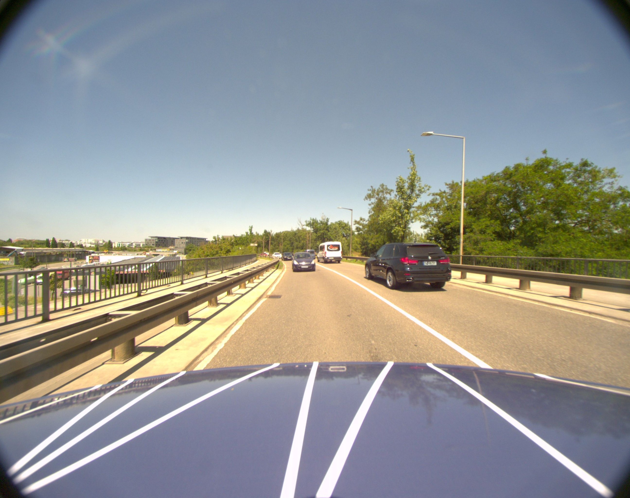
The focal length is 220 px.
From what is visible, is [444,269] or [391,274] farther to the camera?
[391,274]

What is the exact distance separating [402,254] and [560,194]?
43.1 feet

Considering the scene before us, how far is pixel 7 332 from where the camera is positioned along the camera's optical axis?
3.72 meters

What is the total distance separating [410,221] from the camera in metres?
20.7

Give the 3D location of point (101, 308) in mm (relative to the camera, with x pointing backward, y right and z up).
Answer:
(-5775, -5602, -1476)

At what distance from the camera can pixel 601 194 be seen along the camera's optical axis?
14.0m

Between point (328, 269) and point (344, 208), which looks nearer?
point (328, 269)

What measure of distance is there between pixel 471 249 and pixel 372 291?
9.13 m

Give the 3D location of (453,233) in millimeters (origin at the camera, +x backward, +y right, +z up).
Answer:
(-19927, 12349, 1629)

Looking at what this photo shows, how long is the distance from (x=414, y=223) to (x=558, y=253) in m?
10.1

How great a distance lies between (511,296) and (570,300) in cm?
148

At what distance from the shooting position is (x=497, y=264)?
11.8 m

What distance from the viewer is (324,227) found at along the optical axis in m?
40.7

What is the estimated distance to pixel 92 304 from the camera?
6.31 m

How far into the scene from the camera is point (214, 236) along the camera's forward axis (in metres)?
62.5

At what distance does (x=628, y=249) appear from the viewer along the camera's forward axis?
12419 millimetres

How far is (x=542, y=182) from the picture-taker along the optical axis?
1413 cm

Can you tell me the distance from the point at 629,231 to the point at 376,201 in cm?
2243

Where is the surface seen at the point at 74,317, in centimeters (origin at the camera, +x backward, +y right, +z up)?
(-504, -549, -149)

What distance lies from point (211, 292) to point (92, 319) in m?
2.47

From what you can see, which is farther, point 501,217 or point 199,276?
point 501,217

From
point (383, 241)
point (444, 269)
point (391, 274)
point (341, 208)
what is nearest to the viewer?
point (444, 269)

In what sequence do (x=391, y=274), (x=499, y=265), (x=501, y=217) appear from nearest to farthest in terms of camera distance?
(x=391, y=274)
(x=499, y=265)
(x=501, y=217)
